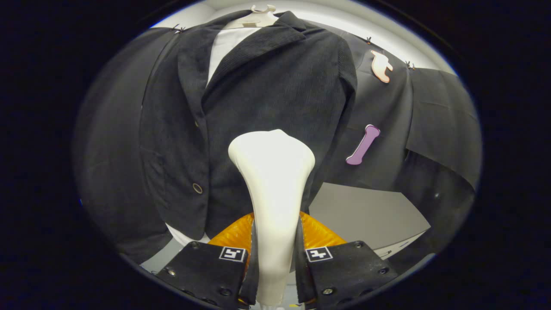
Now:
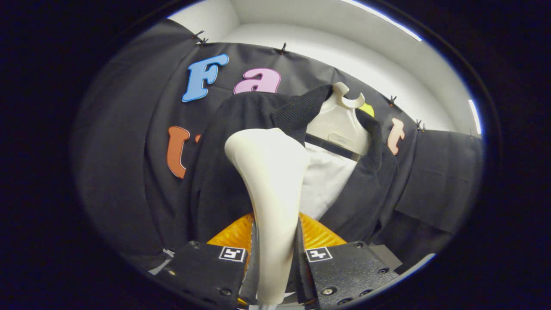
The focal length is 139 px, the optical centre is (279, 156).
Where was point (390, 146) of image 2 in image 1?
[376, 73]
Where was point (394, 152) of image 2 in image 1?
[384, 80]
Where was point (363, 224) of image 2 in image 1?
[297, 69]
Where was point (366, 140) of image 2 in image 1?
[276, 20]
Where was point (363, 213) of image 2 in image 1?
[286, 55]
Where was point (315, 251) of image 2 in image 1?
on the gripper
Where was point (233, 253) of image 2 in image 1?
on the gripper
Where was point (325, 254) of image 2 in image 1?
on the gripper
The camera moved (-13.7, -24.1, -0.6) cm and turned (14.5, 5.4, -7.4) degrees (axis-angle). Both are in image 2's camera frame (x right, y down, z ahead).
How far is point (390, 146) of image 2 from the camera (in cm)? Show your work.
Match in image 1: (376, 73)
Lens distortion: too large to triangulate
Depth by eye ≈ 66.1 cm
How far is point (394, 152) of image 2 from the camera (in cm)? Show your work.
Match in image 1: (384, 80)
Lens distortion: too large to triangulate
Depth by eye ≈ 66.9 cm
